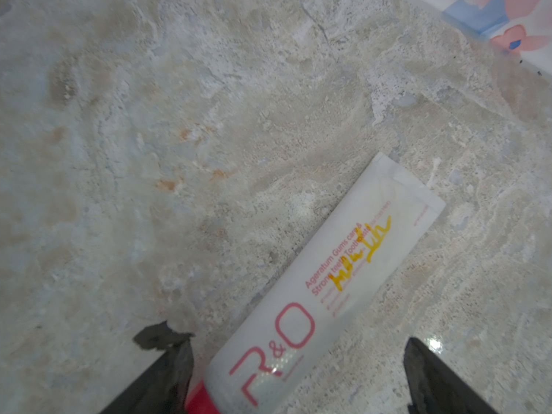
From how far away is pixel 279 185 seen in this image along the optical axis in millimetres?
138

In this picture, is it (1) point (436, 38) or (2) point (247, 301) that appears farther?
(1) point (436, 38)

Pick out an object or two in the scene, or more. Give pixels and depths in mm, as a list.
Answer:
- toothpaste tube (326,288): 124 mm
- yellow scribble (365,251): 135 mm

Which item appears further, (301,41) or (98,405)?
(301,41)

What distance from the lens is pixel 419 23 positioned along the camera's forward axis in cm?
17.7

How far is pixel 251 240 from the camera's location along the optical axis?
5.15 inches

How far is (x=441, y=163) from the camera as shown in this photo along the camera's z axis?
0.154 meters

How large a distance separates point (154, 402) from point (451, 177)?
0.606 feet

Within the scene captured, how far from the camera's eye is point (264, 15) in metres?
0.159

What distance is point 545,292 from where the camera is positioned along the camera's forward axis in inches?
5.70

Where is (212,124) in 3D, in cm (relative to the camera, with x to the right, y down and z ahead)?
(-3.4, -4.3, 14.1)

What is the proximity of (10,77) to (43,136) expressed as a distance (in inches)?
1.33

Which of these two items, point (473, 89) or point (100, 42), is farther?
point (473, 89)

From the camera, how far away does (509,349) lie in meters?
0.134

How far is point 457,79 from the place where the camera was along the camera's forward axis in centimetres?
17.1

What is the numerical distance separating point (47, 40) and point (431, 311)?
249mm

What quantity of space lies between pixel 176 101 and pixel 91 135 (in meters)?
0.044

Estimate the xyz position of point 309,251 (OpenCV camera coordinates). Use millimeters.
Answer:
(19, 23, 132)
